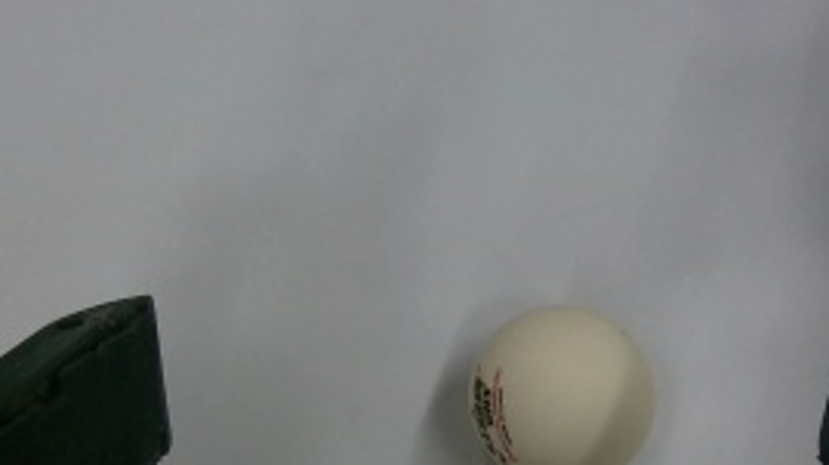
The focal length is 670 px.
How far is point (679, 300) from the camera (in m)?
0.18
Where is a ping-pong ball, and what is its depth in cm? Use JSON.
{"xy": [559, 389], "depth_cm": 13.0}
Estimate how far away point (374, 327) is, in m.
0.18
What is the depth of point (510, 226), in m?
0.19
